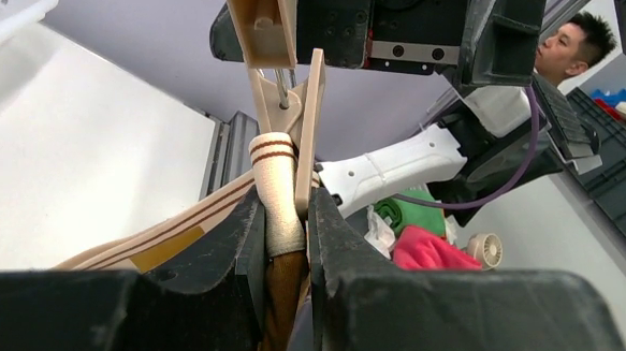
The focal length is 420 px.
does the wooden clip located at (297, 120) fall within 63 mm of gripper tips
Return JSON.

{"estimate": true}

